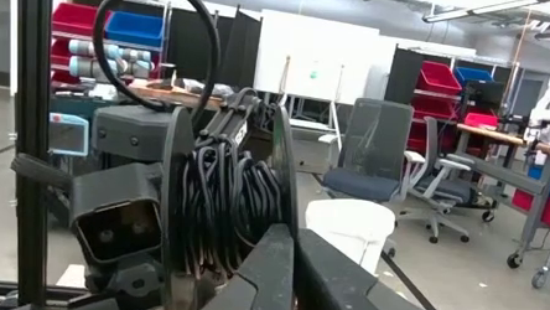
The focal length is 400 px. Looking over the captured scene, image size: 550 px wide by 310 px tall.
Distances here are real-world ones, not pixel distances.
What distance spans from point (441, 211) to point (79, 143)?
10.501ft

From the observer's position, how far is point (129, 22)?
12.426 feet

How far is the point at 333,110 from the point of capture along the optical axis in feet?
15.97

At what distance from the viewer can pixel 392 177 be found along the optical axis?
3006 millimetres

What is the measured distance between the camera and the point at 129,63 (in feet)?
9.63

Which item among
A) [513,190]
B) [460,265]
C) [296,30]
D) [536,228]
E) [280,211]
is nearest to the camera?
[280,211]

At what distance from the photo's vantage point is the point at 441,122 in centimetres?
395.2

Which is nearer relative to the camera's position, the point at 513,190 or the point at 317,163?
the point at 513,190

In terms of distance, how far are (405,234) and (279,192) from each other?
11.951 ft

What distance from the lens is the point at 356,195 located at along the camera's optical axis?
281.4 centimetres

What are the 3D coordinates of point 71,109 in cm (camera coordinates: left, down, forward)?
(116.8, -25.9, 224.5)

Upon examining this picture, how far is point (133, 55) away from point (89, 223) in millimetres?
3200

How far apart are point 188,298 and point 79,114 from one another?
95.45 inches

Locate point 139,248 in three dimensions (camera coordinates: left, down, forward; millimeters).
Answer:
(81, 56, 232)

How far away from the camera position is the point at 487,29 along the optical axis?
18.412ft

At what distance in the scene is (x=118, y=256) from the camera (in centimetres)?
22.8

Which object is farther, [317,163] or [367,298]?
[317,163]
